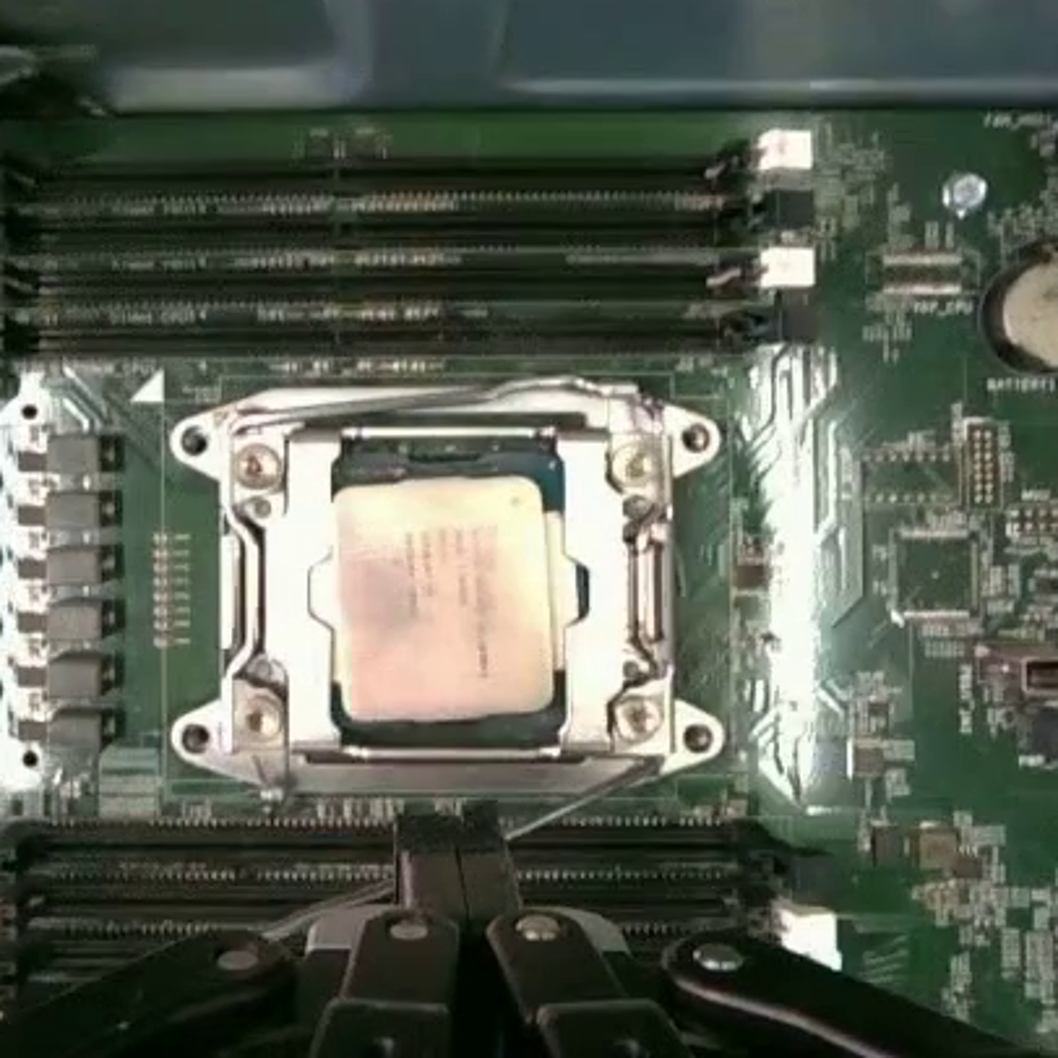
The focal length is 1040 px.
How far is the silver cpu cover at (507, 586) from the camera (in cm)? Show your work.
Physical size: about 8.2 cm
Edge pixels: (222, 586), (671, 586)
Size in pixels = 671 - 222 = 449 px
Depth = focal length * physical size / size in pixels = 1040 * 8.2 / 449 = 19.0 cm
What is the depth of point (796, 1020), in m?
0.096
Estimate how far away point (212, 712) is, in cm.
19.3
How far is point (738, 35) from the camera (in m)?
0.168
